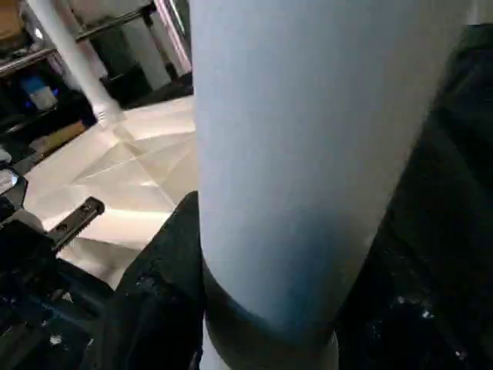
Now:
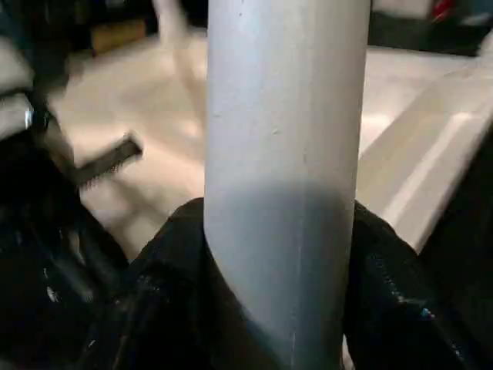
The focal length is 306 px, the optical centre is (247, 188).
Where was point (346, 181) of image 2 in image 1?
moved
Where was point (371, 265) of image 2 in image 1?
on the gripper
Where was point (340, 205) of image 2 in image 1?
on the gripper
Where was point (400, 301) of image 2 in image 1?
on the gripper
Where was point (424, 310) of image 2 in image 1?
on the gripper
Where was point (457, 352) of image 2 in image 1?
on the gripper
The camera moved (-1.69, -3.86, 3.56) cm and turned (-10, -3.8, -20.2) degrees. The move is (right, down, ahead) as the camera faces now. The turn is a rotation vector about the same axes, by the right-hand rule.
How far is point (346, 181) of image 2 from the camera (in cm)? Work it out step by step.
Match in image 1: it moved, so can't triangulate
Depth by eye: about 7.2 cm
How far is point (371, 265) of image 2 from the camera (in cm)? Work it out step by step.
Match in image 1: it moves with the camera, so can't triangulate
Depth by eye: about 7.3 cm
